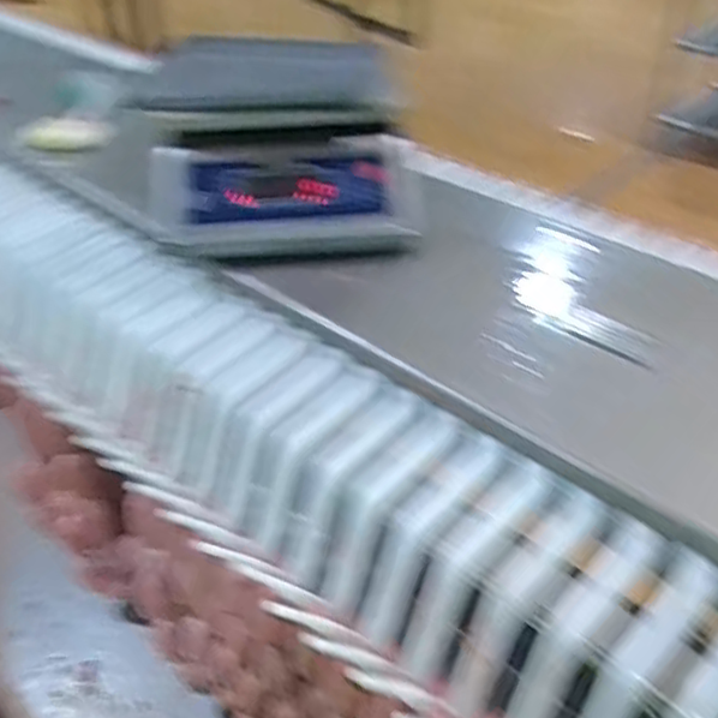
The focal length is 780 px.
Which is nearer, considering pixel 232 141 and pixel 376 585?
pixel 376 585

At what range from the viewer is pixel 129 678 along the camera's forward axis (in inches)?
33.34

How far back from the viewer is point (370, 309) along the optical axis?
0.720 m

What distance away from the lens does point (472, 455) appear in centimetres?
53.4

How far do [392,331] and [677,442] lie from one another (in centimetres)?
26.6

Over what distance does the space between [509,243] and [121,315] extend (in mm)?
354

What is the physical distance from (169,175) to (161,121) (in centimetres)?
4.7

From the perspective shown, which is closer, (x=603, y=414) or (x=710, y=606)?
(x=710, y=606)

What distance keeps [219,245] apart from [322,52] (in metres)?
0.234

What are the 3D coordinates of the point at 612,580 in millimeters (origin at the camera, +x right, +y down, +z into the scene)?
(148, 129, 451)

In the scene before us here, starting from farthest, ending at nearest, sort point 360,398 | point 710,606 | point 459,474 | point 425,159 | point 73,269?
point 425,159, point 73,269, point 360,398, point 459,474, point 710,606

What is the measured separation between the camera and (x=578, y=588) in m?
0.452

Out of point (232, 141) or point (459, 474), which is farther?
point (232, 141)

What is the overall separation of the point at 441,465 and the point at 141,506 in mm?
285

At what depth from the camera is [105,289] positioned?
0.723m

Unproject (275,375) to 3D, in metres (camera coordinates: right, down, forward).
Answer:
(-0.066, 0.013, 0.610)

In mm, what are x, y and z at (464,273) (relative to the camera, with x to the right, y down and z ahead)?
(97, -79, 716)

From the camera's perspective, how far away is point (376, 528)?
520 millimetres

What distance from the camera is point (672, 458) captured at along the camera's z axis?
2.132ft

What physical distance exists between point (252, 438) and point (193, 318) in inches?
5.35

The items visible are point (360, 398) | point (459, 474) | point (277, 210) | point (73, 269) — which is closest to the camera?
point (459, 474)

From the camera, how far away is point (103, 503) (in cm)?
82.2

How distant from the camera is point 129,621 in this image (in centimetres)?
90.3
